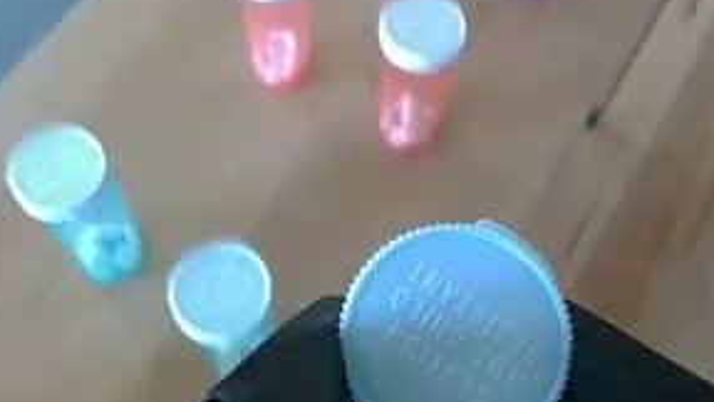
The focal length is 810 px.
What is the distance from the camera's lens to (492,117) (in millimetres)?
302

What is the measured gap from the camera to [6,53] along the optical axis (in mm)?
1487

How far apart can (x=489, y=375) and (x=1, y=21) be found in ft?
5.323

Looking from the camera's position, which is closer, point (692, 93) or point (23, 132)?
point (23, 132)

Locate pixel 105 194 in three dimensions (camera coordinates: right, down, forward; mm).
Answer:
(-71, -2, 230)

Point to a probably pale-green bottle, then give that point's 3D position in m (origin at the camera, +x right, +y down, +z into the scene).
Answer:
(452, 341), at (0.011, 0.016, 0.090)

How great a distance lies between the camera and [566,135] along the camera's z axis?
0.980 feet

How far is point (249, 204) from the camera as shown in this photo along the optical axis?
0.938 ft

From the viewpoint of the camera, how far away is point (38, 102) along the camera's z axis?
0.304m

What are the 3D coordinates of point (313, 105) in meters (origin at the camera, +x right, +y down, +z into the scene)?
(-0.016, -0.036, 0.303)

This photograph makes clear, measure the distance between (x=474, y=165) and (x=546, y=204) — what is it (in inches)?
6.81

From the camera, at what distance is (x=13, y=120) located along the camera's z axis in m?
0.301

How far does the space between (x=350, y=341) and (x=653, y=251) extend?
38.8 centimetres

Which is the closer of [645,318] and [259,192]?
[259,192]

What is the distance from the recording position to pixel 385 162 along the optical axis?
0.963 feet

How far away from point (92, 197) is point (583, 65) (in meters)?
0.191

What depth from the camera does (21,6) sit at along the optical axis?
1.534 metres

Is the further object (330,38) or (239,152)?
(330,38)
